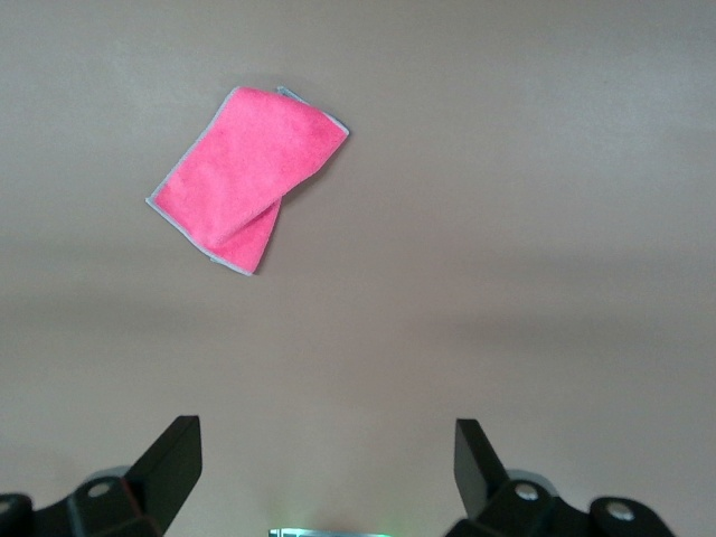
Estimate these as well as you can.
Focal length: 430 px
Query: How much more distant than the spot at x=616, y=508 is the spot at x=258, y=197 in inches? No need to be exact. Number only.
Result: 17
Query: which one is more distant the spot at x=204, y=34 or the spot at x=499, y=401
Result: spot at x=499, y=401
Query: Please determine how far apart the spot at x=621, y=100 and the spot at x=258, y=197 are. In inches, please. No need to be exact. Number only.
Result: 18
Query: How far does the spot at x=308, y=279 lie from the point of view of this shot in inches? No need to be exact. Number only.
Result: 23
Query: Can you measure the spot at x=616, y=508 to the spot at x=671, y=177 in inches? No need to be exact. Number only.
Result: 22
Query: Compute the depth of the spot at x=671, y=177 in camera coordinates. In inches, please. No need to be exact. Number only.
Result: 21
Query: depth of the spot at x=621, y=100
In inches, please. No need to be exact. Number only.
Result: 20
